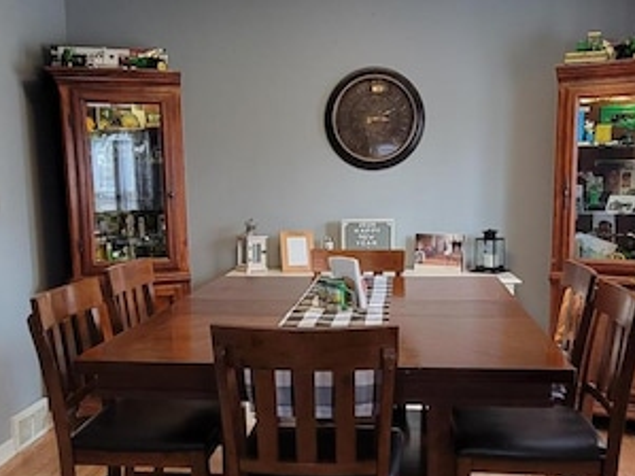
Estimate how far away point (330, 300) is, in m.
2.42
